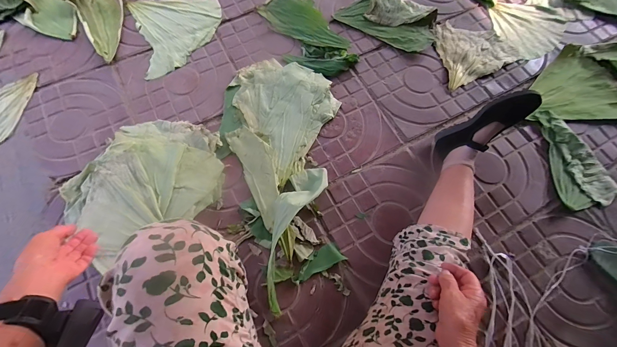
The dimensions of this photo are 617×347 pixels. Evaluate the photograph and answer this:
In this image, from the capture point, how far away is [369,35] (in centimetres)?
86.3

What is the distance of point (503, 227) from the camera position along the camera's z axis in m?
0.665

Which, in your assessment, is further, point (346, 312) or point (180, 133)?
point (180, 133)

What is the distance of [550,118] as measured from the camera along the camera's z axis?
76.4 cm

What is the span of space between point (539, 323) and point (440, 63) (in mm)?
699

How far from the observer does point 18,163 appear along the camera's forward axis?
26.72 inches

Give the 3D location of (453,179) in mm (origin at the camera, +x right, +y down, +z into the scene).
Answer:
(327, 14, 623)

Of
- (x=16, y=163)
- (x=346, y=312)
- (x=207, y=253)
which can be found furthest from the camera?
(x=16, y=163)

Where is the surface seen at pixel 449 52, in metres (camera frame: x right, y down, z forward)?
(0.429, -0.368, 0.842)

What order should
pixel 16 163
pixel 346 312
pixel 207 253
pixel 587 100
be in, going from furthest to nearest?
pixel 587 100 → pixel 16 163 → pixel 346 312 → pixel 207 253

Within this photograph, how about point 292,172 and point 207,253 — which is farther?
point 292,172

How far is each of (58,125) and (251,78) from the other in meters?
0.513

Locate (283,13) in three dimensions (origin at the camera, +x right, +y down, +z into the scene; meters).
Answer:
(-0.079, -0.496, 0.858)

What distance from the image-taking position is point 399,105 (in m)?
0.783

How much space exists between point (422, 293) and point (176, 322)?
0.374 meters

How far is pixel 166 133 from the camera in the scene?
699 millimetres

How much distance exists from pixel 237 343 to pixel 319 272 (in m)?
0.342

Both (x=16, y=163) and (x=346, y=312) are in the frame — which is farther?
(x=16, y=163)

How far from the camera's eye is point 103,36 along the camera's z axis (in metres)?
0.814

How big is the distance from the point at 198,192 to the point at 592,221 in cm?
95.8

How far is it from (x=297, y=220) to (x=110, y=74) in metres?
0.668

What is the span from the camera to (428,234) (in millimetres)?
554

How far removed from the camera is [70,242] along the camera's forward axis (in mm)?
443
